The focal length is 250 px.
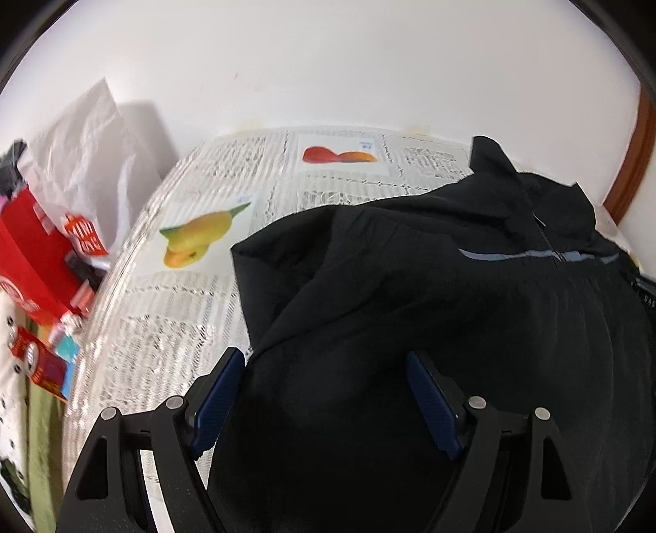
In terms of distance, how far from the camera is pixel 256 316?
132 millimetres

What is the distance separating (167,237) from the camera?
7.14 inches

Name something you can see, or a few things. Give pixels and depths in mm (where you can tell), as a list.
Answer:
- white newsprint-pattern cloth (172, 312): 142 mm
- large black jacket (429, 294): 135 mm
- white plastic bag (85, 164)

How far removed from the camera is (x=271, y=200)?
0.671 feet

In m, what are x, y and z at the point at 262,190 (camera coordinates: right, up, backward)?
(-0.057, 0.085, -0.214)

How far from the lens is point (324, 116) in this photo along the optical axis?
30.1 centimetres

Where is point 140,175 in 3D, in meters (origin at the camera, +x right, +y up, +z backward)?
(-0.284, 0.166, -0.284)

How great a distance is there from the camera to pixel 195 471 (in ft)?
0.149

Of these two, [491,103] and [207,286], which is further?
[491,103]

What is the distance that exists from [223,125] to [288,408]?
1.237 ft

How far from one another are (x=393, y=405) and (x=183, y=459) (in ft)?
0.314

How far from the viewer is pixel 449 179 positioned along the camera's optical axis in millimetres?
240

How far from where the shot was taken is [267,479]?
0.086 m

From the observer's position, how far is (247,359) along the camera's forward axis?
12.8 cm

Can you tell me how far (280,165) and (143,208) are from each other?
0.159m

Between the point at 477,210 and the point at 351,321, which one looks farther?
the point at 477,210

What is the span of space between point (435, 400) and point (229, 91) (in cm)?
39.8
